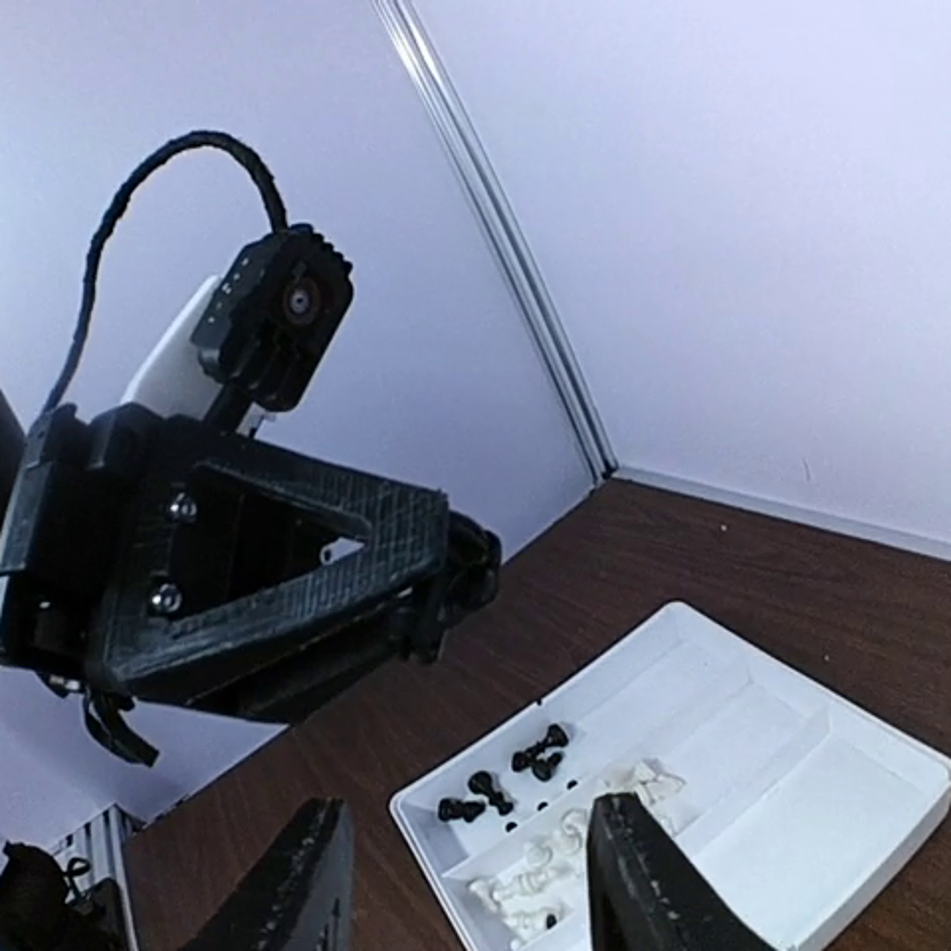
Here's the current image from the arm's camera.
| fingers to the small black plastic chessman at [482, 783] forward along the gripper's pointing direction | 26.8 centimetres |
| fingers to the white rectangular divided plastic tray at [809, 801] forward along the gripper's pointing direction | 16.8 centimetres |
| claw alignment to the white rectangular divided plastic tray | right by 21.2 centimetres; down by 23.5 centimetres |
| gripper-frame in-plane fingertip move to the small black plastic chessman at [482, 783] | right by 1.4 centimetres; down by 31.1 centimetres |
